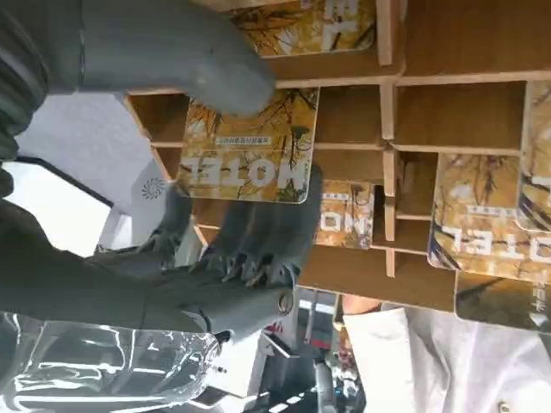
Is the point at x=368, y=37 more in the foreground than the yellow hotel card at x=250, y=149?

yes

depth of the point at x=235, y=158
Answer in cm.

Depth: 13.3 cm.

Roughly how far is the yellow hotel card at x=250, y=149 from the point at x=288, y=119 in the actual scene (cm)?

I'd say 1.7 cm.

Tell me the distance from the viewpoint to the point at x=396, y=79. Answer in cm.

Roughly 10.6 cm from the viewpoint.

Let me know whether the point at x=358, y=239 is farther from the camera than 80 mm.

yes

